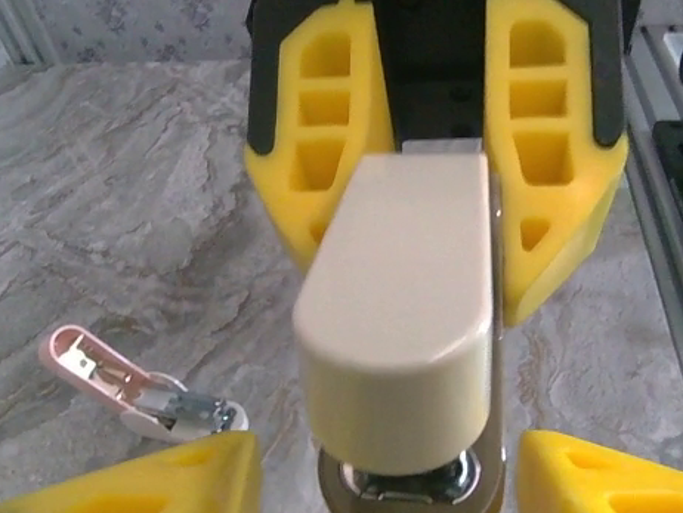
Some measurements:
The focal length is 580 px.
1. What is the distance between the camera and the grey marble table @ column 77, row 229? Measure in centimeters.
About 47.9 cm.
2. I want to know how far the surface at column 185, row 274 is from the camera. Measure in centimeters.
About 42.5 cm.
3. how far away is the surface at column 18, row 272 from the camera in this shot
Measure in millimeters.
About 449 mm.
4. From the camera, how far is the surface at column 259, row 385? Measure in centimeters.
About 34.8 cm.
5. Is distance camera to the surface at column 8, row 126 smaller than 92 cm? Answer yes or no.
Yes.
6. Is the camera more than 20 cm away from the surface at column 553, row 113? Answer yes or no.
No.
